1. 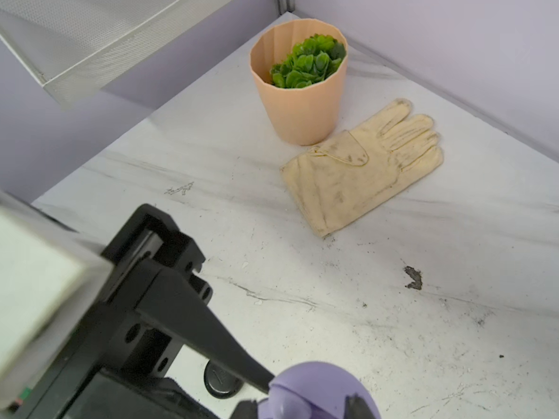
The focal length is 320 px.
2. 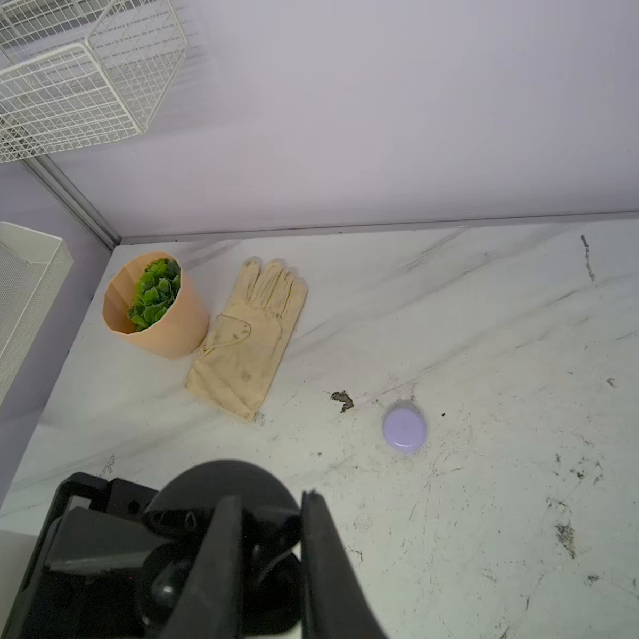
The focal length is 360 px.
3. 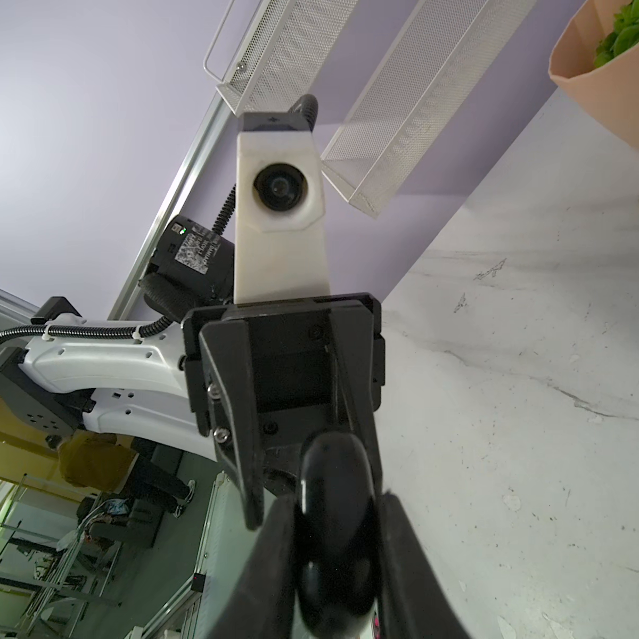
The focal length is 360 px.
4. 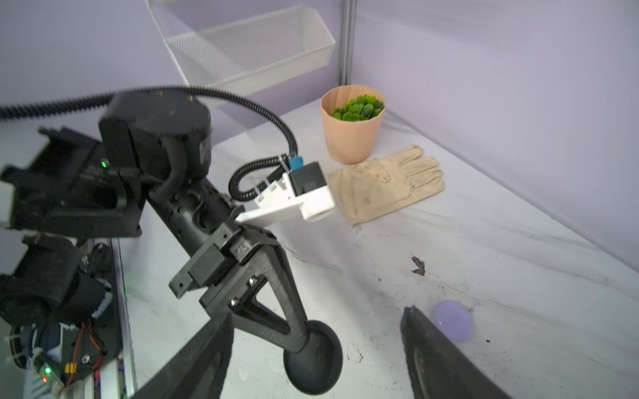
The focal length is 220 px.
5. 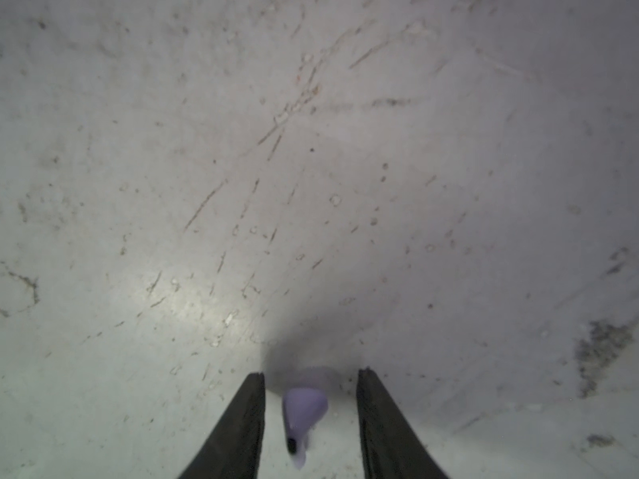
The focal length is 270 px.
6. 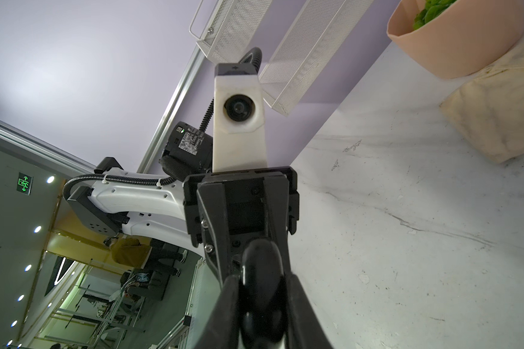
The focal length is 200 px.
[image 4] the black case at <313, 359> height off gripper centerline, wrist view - down by 0.10 meters
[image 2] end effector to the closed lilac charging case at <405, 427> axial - 0.27 meters
